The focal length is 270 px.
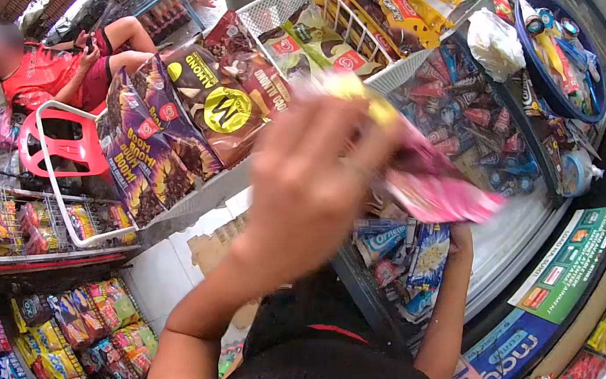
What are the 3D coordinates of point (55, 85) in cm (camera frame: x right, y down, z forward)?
(-120.8, -48.7, 82.4)

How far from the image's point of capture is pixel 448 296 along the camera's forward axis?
1.176 ft

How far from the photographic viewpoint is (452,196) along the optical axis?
0.453 ft

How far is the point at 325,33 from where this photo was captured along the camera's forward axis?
35.9cm

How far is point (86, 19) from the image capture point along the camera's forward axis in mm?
1064

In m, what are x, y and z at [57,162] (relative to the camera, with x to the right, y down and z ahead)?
(-1.385, -0.119, 1.048)

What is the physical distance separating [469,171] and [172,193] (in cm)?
79.9

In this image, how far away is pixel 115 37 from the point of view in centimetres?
101.1

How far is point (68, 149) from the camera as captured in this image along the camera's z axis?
0.939 m

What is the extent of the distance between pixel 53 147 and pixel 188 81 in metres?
1.207

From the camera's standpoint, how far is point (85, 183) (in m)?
1.162

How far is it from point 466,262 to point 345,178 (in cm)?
36.8

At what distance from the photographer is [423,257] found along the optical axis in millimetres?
372

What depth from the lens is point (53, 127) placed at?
3.198ft

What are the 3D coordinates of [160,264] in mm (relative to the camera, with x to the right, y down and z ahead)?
(-812, 455, 1370)
